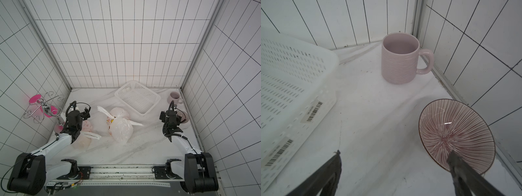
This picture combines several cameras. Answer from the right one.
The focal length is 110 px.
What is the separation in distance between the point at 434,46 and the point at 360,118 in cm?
33.0

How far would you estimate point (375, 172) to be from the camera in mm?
194

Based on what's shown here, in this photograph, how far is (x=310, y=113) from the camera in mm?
196

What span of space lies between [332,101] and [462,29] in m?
0.355

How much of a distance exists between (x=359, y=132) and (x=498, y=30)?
328 mm

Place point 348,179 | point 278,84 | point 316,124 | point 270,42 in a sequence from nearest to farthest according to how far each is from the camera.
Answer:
point 348,179 → point 316,124 → point 270,42 → point 278,84

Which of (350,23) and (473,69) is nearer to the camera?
(473,69)

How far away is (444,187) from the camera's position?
18.1 centimetres

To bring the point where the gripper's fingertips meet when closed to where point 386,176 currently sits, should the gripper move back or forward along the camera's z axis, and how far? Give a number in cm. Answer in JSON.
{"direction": "forward", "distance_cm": 9.5}

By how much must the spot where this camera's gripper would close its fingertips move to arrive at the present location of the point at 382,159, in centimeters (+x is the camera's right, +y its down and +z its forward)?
(-2.0, 5.6, 11.0)

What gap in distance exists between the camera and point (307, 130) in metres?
0.209

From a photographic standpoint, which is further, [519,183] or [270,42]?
[270,42]

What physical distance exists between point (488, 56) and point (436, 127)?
181 millimetres

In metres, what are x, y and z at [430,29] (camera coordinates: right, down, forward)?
(0.138, -0.223, 0.374)

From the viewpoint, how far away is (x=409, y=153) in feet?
0.689

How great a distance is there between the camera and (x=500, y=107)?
227mm

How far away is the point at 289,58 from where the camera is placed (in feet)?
0.871

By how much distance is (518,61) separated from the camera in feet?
0.599

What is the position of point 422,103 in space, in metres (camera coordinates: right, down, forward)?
(0.079, 0.014, 0.273)

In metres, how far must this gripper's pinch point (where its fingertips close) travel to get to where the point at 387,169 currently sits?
0.122

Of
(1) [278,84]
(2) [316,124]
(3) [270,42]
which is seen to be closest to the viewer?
(2) [316,124]

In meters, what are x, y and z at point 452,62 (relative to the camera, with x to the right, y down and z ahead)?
(0.183, -0.098, 0.321)

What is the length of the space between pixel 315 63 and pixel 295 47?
0.172 ft

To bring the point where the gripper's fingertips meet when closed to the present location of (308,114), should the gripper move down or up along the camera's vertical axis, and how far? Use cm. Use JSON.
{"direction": "up", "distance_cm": 2.4}

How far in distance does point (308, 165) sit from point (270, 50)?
28.0cm

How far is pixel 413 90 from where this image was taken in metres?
0.296

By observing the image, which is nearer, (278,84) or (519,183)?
(519,183)
